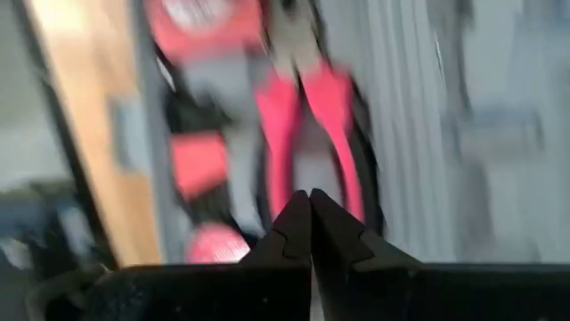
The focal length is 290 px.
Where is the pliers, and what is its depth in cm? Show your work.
Position in the image: (301, 63)
Endpoints: (261, 116), (351, 108)
Apparent size = √((351 − 261)² + (116 − 108)²) = 90 px
True size ≈ 4.6 cm
Depth = focal length × true size / apparent size = 290 × 4.6 / 90 = 14.8 cm
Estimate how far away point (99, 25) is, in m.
0.186
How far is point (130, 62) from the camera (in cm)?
18.0
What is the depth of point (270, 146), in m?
0.153
